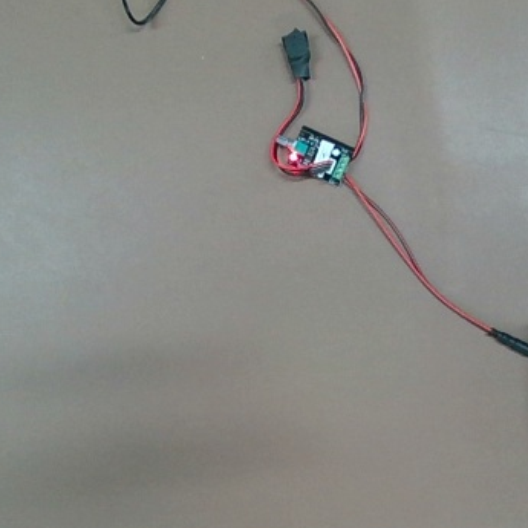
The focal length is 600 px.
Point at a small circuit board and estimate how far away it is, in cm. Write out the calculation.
Pixel: (312, 147)
Edge pixels: (294, 144), (346, 167)
Apparent size = √((346 - 294)² + (167 - 144)²) = 57 px
Physical size ≈ 4.8 cm
Depth = focal length × physical size / apparent size = 600 × 4.8 / 57 = 50.5 cm
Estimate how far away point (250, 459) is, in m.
0.562
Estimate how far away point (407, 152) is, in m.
0.515
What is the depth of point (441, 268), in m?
0.530
